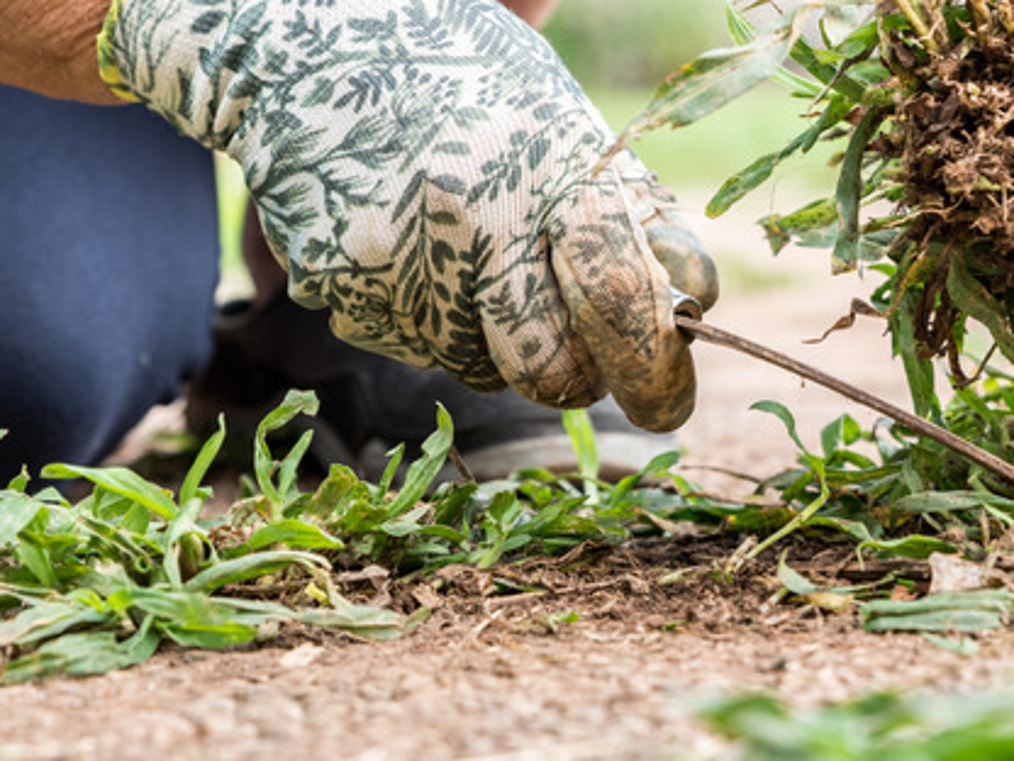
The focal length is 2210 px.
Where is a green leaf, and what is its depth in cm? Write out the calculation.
Pixel: (717, 79)
Endpoints: (620, 140), (815, 13)
Span in the image = √((815 − 620)² + (140 − 13)²) = 233 px
Physical span ≈ 5.7 cm
Depth = focal length × physical span ÷ span in the image = 2210 × 5.7 ÷ 233 = 54.1 cm
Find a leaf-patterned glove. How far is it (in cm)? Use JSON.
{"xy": [410, 152], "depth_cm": 59.8}
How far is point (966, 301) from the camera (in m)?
0.571
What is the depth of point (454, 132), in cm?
59.7
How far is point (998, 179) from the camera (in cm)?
53.7
